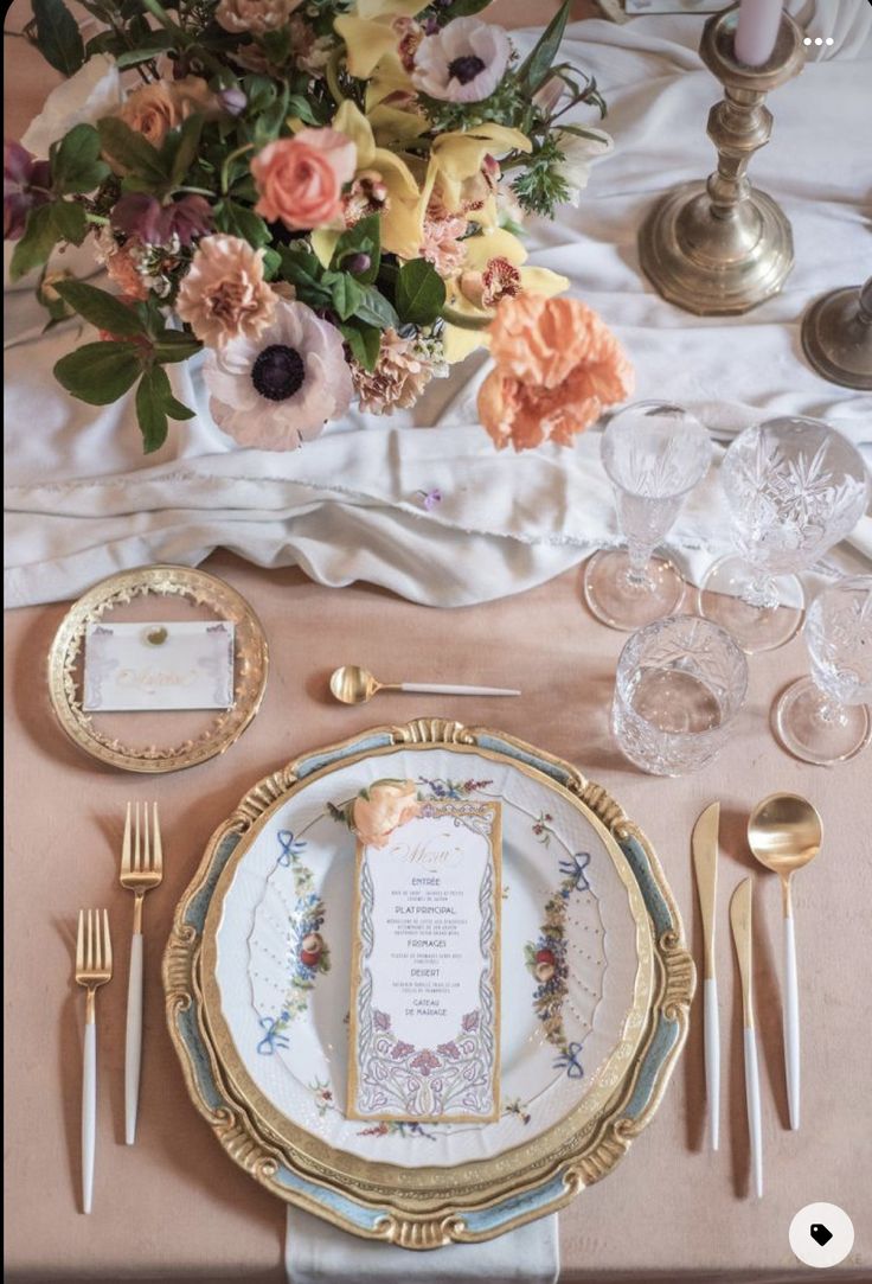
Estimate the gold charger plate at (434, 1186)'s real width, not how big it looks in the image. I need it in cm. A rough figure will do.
Just about 32 cm.
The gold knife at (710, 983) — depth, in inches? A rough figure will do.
Roughly 47 in from the viewpoint.
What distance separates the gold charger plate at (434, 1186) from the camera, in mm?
1147 mm.
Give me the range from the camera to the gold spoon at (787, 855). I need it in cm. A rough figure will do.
About 124 cm from the camera.
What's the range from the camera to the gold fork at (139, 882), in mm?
1229 mm from the camera.
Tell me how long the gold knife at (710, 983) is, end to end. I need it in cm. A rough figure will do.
22 cm or so.
